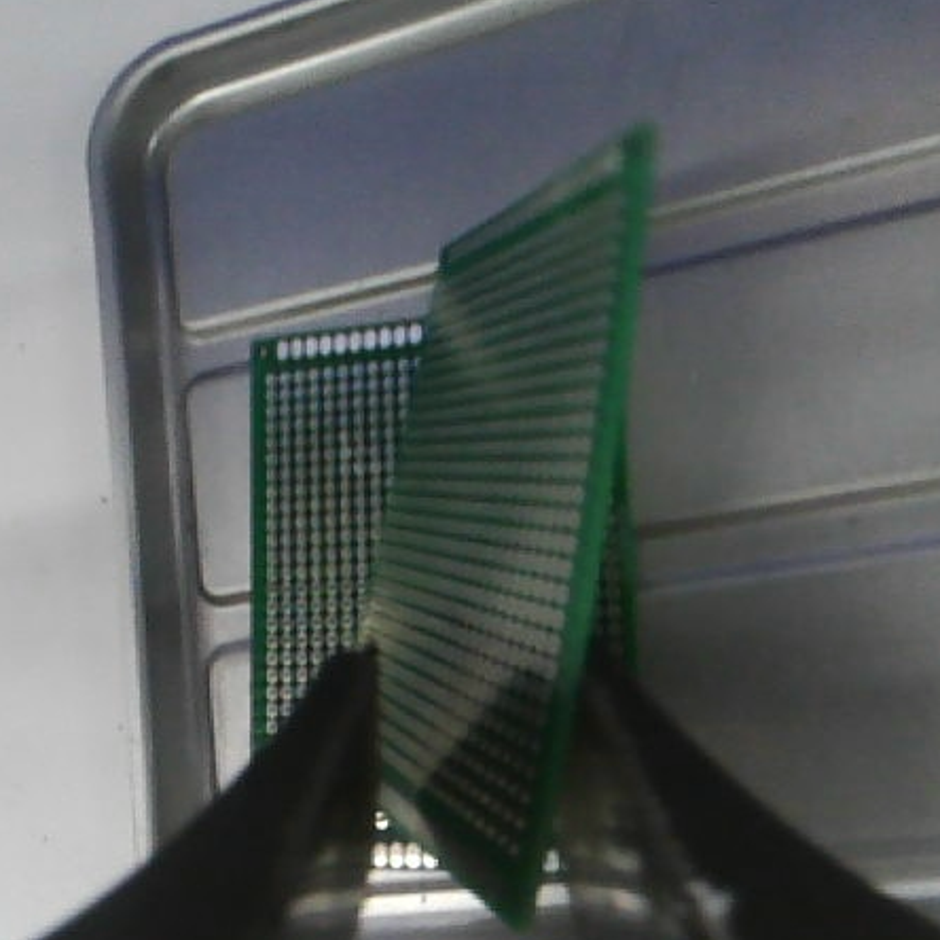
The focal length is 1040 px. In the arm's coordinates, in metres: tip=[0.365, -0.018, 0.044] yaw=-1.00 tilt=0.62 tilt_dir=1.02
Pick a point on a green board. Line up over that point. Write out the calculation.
Green board: at (481, 600)
Where the gripper would land: (471, 723)
Gap right in the picture ≈ 0.001 m
Gap up in the picture ≈ 0.013 m
Picture right, in the arm's axes = (cos(yaw), sin(yaw)) = (cos(-1.00), sin(-1.00)) = (0.540, -0.841)
Picture up, in the arm's axes = (-sin(yaw), cos(yaw)) = (0.841, 0.540)
Move = gap right × picture right + gap up × picture up = 0.001 × (0.540, -0.841) + 0.013 × (0.841, 0.540) = (0.011, 0.006) m
Goal = tip + move = (0.365, -0.018) + (0.011, 0.006) = (0.376, -0.012) m
Distance to move = √(0.011² + 0.006²) = 0.013 m
Lined up to begin with (within 0.02 m)? 0.013 < 0.02, so yes
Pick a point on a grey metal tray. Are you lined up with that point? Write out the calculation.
Grey metal tray: at (881, 403)
Where the gripper would land: (471, 723)
Gap right in the picture ≈ 0.049 m
Gap up in the picture ≈ 0.040 m
Picture right, in the arm's axes = (cos(yaw), sin(yaw)) = (cos(-1.00), sin(-1.00)) = (0.540, -0.841)
Picture up, in the arm's axes = (-sin(yaw), cos(yaw)) = (0.841, 0.540)
Move = gap right × picture right + gap up × picture up = 0.049 × (0.540, -0.841) + 0.040 × (0.841, 0.540) = (0.060, -0.020) m
Goal = tip + move = (0.365, -0.018) + (0.060, -0.020) = (0.425, -0.038) m
Distance to move = √(0.060² + (-0.020)²) = 0.063 m
Lined up (within 0.02 m)? 0.063 ≥ 0.02, so no
